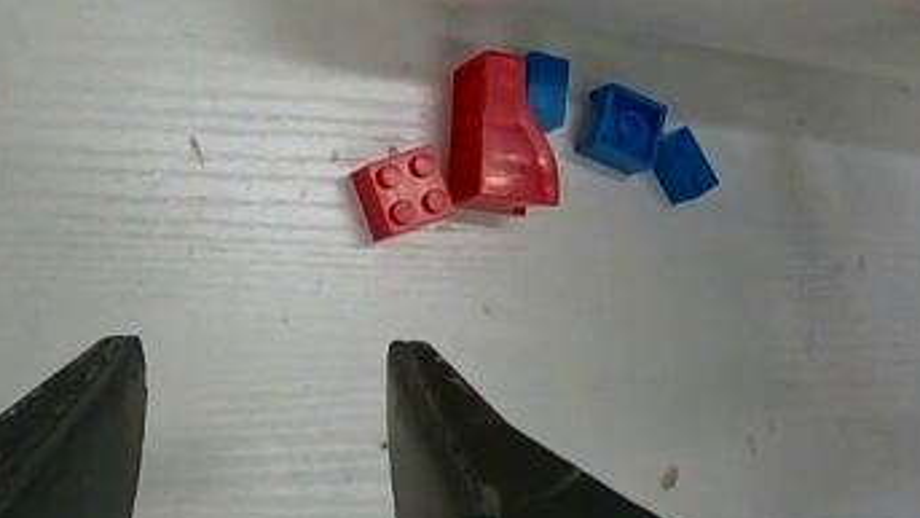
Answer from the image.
### Were the wrist camera rolled upside down about its lens axis, would the small blue square brick at (626, 127) show up to the right or left of the red lego at (400, 191)?
A. right
B. left
B.

### If you read the photo like a line of Hebrew text, does the small blue square brick at (626, 127) come after or before the middle?
A. before
B. after
A.

